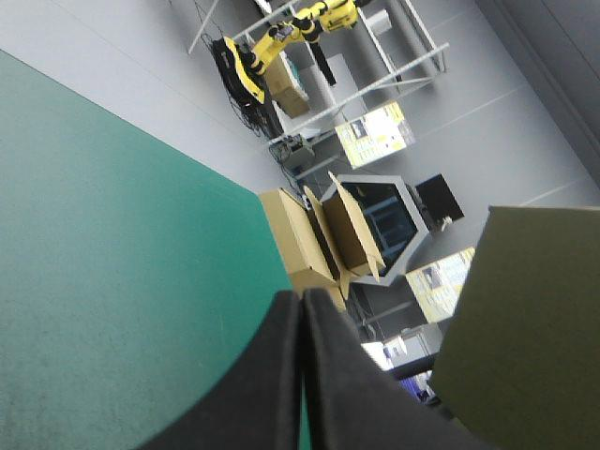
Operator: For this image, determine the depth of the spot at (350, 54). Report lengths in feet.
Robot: approximately 13.2 feet
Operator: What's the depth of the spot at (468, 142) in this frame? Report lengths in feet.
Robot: approximately 11.3 feet
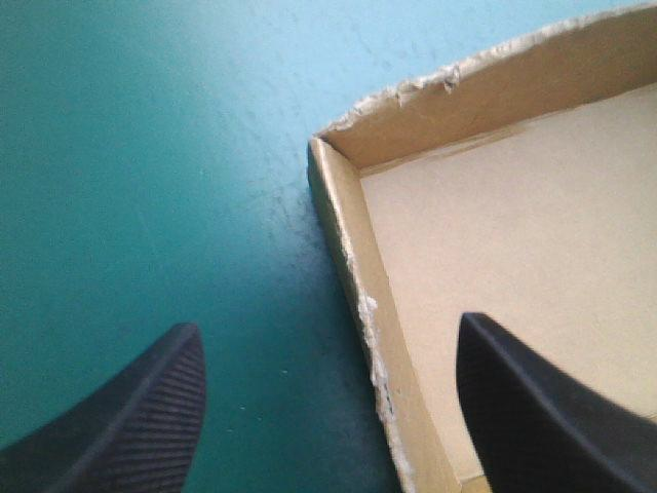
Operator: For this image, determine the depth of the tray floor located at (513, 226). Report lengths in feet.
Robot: approximately 0.9 feet
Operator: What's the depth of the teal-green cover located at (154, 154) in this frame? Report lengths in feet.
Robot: approximately 0.9 feet
